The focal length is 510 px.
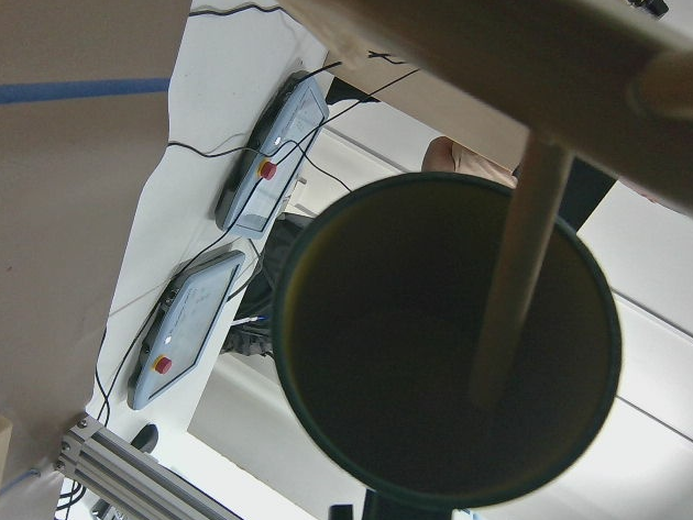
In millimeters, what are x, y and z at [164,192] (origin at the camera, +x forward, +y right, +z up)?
(674, -239, 88)

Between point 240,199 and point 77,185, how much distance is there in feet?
1.618

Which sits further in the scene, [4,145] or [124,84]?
[124,84]

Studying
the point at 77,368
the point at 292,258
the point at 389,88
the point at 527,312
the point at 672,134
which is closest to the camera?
the point at 672,134

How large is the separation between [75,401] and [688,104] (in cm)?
56.4

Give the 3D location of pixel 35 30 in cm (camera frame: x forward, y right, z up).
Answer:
(25.2, -15.4, 11.4)

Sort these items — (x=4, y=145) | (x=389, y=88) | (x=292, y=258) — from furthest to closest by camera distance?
(x=389, y=88) → (x=4, y=145) → (x=292, y=258)

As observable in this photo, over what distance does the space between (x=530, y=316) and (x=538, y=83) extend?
0.217 ft

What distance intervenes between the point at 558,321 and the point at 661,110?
2.33 inches

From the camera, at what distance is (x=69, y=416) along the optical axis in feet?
1.681

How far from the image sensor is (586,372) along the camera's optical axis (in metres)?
0.113

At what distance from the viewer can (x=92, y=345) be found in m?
0.481

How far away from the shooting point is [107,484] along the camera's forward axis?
20.68 inches

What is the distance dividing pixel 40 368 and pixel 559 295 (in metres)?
0.434

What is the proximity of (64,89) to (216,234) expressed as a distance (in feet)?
2.076

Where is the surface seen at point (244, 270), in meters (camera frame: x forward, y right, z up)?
(1.164, -0.231, -0.025)

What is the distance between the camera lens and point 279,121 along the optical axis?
2.701 ft

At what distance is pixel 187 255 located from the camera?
84.9 centimetres

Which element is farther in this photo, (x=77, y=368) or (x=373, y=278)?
(x=77, y=368)

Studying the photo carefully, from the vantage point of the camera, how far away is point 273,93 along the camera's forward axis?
2.673 ft

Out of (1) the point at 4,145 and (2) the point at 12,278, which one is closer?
(1) the point at 4,145

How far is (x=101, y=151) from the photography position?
34.4cm

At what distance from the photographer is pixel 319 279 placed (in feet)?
0.429
